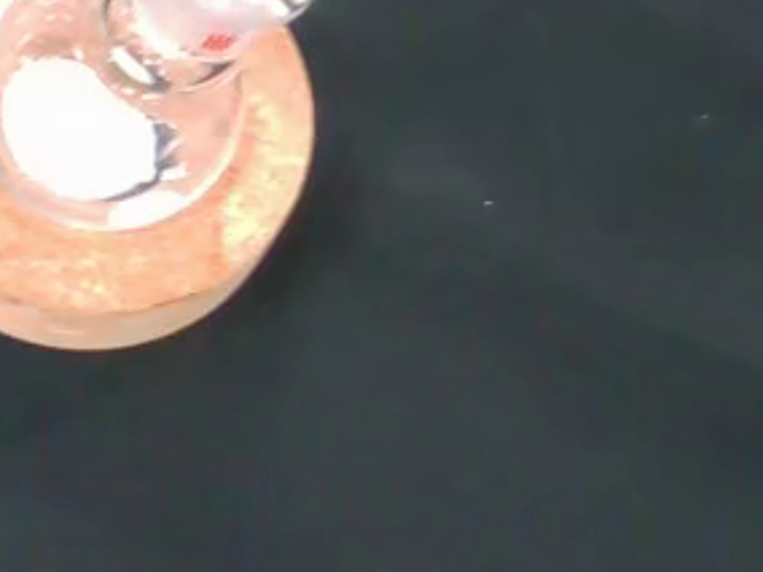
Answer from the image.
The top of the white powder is 4.7 cm above the table.
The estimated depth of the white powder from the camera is 28.3 cm.
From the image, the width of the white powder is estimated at 1.9 cm.
